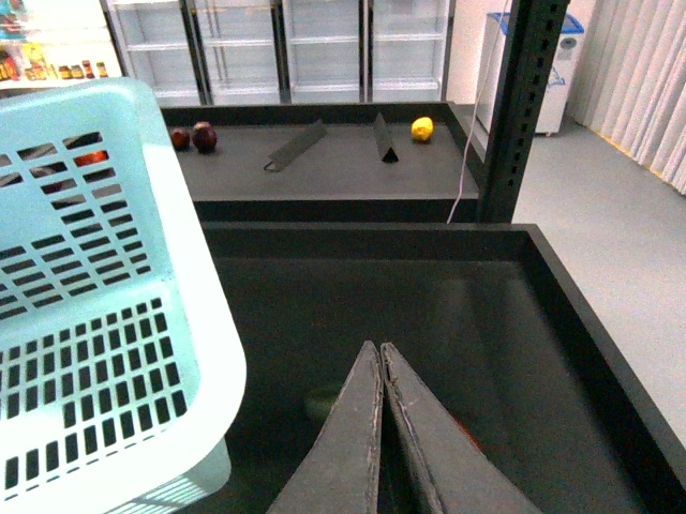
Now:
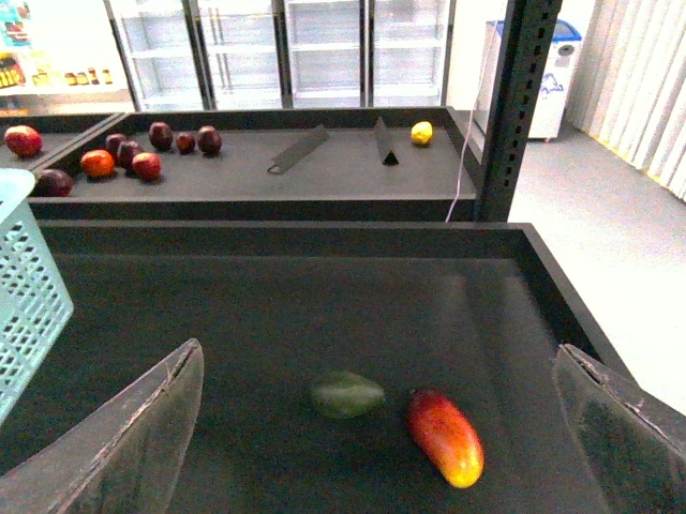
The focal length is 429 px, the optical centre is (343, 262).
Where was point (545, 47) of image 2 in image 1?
[552, 41]
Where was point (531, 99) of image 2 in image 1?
[537, 95]
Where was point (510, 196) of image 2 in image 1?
[515, 196]
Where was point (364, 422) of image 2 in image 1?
hidden
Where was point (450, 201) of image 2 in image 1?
[452, 201]
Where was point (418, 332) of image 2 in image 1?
[420, 339]
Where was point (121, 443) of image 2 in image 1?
on the gripper
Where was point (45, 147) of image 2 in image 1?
hidden
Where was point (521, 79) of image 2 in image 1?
[528, 75]
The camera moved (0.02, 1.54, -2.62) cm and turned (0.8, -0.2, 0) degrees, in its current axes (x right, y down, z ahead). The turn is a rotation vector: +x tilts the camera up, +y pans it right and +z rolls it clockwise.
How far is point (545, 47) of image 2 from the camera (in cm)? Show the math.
Same point in image 1: (552, 41)
Lens distortion: small
Corrected for the turn = (552, 41) rotated by (-0.8, 0.2, 0) degrees = (552, 48)
Disparity in x = 552 - 545 = 7 px, too small to triangulate
Estimated depth ≈ 65.3 cm
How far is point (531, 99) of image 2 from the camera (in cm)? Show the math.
Same point in image 1: (537, 95)
Lens distortion: small
Corrected for the turn = (537, 95) rotated by (-0.8, 0.2, 0) degrees = (538, 102)
Disparity in x = 538 - 531 = 7 px, too small to triangulate
Estimated depth ≈ 69.9 cm
